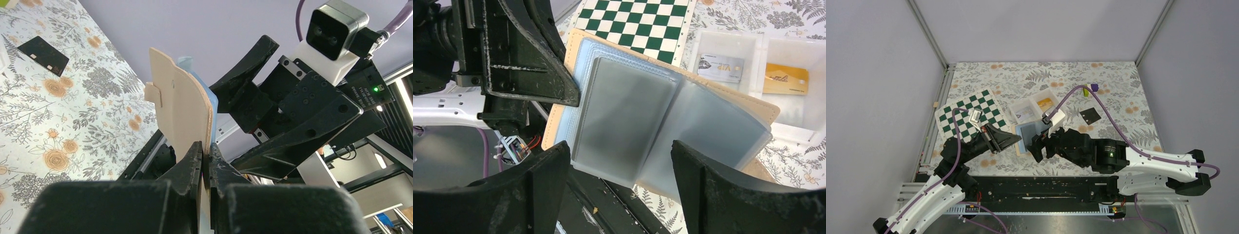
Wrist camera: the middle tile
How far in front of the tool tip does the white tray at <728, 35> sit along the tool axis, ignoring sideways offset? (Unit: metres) 0.309 m from the fingertips.
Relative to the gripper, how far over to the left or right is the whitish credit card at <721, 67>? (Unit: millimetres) Maybe 218 mm to the right.
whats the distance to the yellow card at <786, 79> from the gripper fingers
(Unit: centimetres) Looks like 44.4 cm.
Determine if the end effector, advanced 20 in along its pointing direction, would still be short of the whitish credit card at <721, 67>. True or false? False.
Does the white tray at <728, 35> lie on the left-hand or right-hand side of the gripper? I'm going with right.
